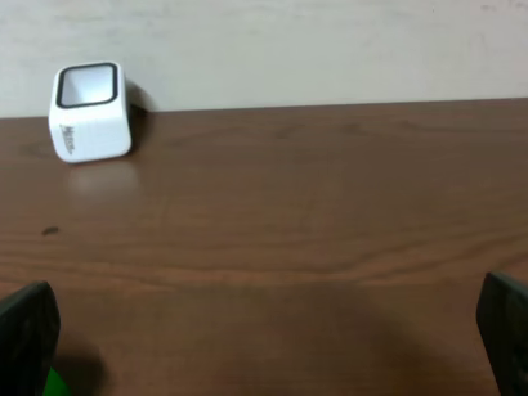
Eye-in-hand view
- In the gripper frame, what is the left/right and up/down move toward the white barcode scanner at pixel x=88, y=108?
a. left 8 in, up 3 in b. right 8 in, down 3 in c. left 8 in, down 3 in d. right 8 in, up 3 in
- c. left 8 in, down 3 in
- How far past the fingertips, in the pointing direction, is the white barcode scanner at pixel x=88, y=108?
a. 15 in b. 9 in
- a. 15 in
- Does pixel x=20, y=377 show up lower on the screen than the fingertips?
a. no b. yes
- b. yes
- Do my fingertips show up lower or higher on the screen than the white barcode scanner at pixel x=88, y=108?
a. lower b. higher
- a. lower
